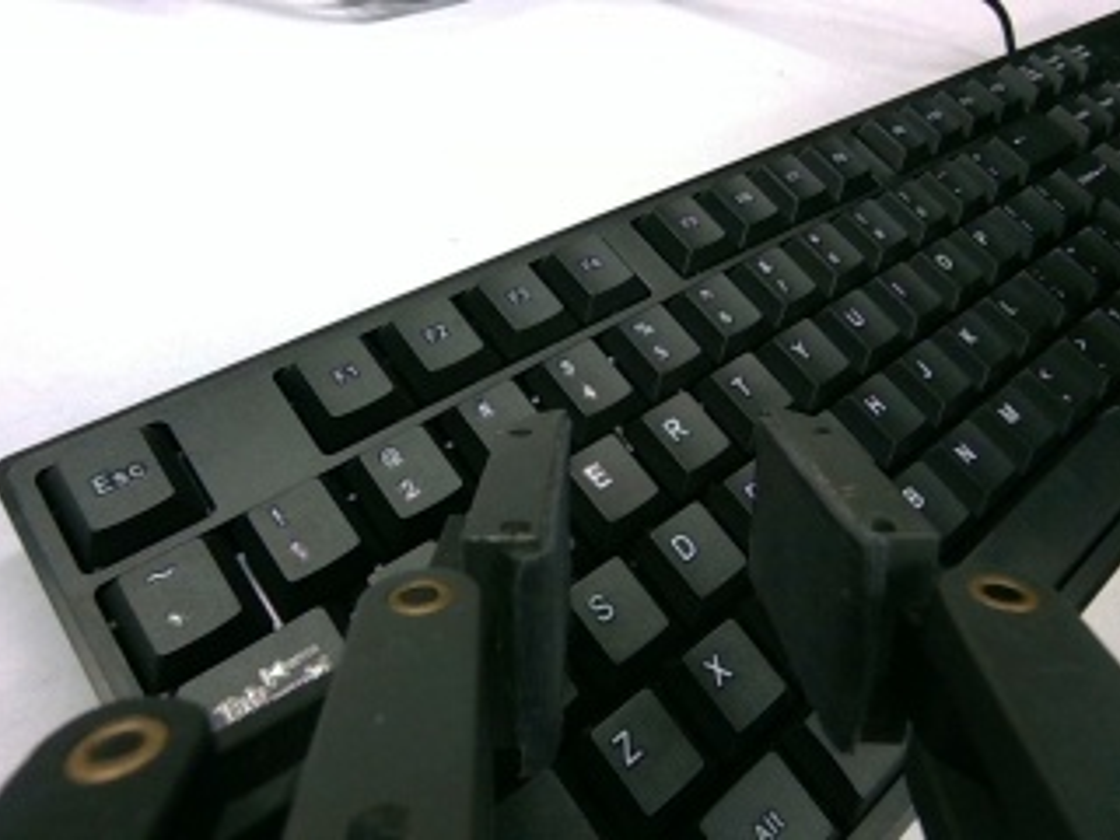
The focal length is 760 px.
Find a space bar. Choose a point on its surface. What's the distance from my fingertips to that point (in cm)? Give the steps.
Where the fingertips would meet: pixel (666, 471), depth ≈ 11.4 cm
Space bar: pixel (1037, 544), depth ≈ 15.1 cm
Ahead = object depth − fingertip depth = 15.1 − 11.4 = 3.7 cm
Right of the fingertips ≈ 7.8 cm
Down from the fingertips ≈ 1.7 cm
Total distance = √(ahead² + right² + down²) = √(3.7² + 7.8² + 1.7²) = 8.8 cm
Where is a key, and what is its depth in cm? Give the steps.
Pixel: (120, 484)
Edges: (95, 436), (150, 545)
Apparent span = √((150 − 95)² + (545 − 436)²) = 122 px
Actual span ≈ 1.9 cm
Distance = focal length × actual span / apparent span = 760 × 1.9 / 122 = 11.8 cm
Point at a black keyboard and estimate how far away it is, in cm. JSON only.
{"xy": [1013, 274], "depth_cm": 20.2}
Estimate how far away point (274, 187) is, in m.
0.183
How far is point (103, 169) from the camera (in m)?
0.175
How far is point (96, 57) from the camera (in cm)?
19.4
